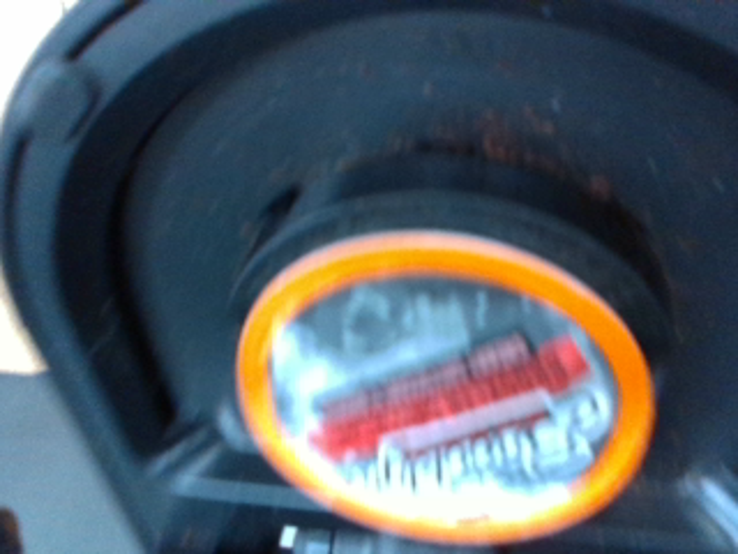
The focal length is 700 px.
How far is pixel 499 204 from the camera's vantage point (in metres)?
0.076

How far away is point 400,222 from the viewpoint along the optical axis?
0.253 ft

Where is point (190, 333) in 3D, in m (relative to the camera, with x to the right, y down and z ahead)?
(-0.030, 0.009, 0.111)

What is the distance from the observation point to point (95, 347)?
0.343 feet

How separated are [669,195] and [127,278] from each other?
2.89 inches

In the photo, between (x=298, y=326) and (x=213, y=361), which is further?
(x=213, y=361)

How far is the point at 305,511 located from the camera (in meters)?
0.124

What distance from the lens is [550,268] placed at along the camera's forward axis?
0.075 meters

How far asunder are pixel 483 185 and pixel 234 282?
42 millimetres

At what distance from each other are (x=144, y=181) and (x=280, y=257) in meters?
0.021

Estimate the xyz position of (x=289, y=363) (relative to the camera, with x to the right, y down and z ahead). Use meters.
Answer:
(-0.011, 0.011, 0.086)

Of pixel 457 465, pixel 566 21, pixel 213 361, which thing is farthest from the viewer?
pixel 213 361

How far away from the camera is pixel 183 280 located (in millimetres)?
103

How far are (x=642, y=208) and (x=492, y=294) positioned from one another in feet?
0.070

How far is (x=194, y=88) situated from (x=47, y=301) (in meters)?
0.039

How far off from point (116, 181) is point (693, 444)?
9.0 cm

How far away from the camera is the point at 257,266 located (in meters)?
0.088

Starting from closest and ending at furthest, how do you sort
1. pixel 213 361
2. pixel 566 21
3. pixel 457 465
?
1. pixel 566 21
2. pixel 457 465
3. pixel 213 361

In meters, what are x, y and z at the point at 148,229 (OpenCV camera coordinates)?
(-0.032, -0.006, 0.097)

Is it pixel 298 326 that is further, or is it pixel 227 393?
pixel 227 393

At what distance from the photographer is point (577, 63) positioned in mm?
69

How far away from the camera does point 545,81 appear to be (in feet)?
0.237

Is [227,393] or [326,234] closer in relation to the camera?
[326,234]
